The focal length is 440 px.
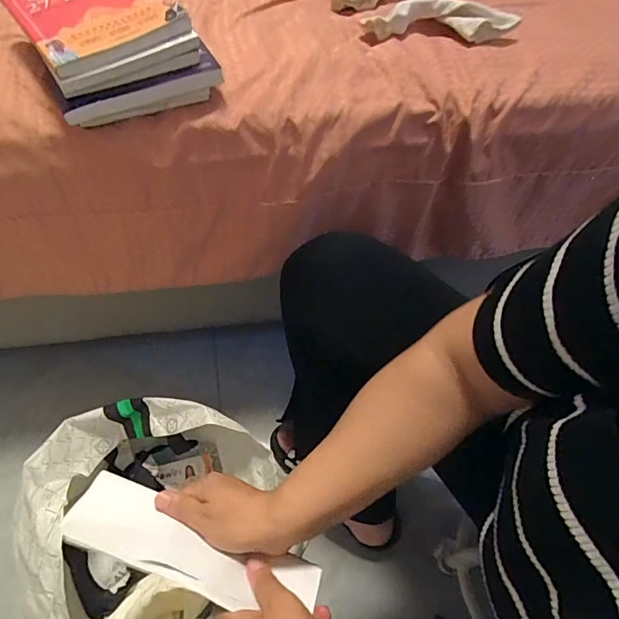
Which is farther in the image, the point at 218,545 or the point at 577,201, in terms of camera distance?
the point at 577,201

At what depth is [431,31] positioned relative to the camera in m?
0.613

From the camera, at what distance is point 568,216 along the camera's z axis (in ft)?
2.252

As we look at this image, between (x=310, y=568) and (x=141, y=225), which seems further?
(x=141, y=225)

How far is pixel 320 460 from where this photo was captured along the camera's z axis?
37.3cm

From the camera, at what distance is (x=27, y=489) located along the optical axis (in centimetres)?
50.6

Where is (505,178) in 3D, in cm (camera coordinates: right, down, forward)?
(25.1, -17.0, 60.2)

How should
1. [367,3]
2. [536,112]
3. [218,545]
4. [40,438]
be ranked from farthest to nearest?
[40,438]
[367,3]
[536,112]
[218,545]

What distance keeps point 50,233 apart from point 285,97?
1.085 feet

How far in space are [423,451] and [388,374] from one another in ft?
0.220

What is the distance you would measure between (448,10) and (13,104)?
54.8 centimetres

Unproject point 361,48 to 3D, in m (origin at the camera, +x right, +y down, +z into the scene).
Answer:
(0.064, -0.336, 0.576)

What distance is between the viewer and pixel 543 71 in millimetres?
573

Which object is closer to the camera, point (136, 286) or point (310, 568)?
point (310, 568)

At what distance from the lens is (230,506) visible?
1.206ft

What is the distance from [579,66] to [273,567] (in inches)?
25.95

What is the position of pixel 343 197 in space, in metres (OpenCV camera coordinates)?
(0.041, -0.145, 0.575)

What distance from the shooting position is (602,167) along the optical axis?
24.65 inches

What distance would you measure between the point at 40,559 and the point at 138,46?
0.538 metres

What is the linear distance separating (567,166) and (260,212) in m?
0.411

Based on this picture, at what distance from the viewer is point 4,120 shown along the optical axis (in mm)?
449

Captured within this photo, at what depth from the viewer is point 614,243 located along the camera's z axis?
0.807 ft

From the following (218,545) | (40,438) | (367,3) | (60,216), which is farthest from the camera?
(40,438)
